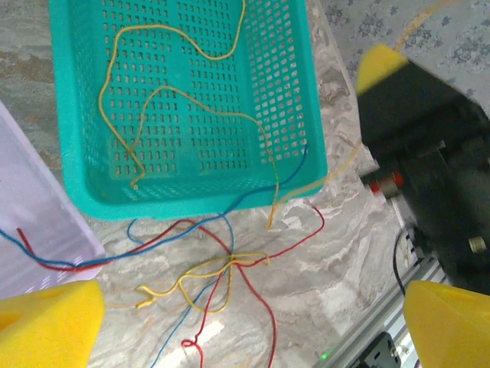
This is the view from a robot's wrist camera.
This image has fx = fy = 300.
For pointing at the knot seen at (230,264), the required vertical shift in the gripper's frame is down.
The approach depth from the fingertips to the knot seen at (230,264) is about 23.7 cm.
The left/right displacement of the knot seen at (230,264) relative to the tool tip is 2.8 cm to the left.
